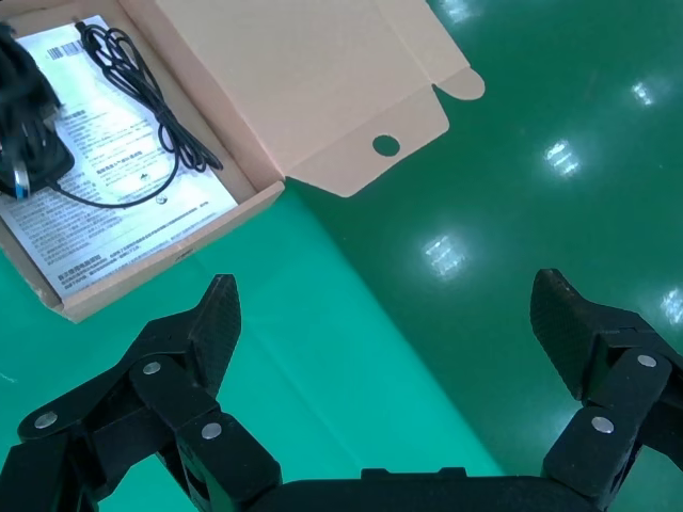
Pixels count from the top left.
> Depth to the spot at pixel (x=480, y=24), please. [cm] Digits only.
51.4
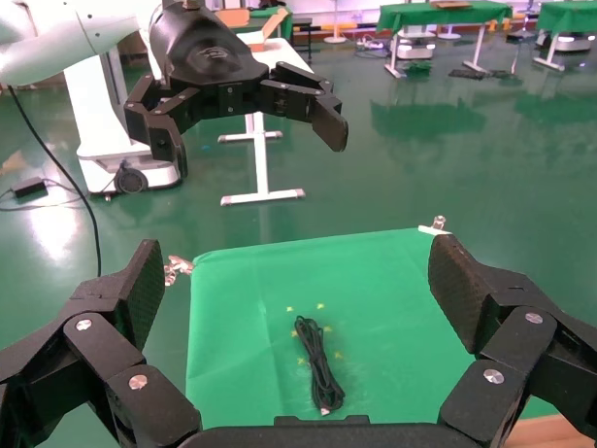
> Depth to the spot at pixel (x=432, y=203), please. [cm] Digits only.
202.6
